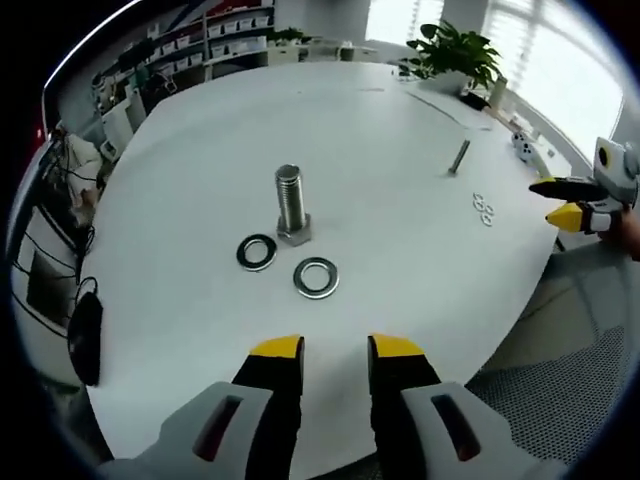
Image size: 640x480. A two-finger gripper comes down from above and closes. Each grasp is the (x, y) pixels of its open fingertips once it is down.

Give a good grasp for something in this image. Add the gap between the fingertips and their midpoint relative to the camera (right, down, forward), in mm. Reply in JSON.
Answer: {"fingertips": [[266, 208], [318, 200]], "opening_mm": 41, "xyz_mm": [-31, -31, 162]}

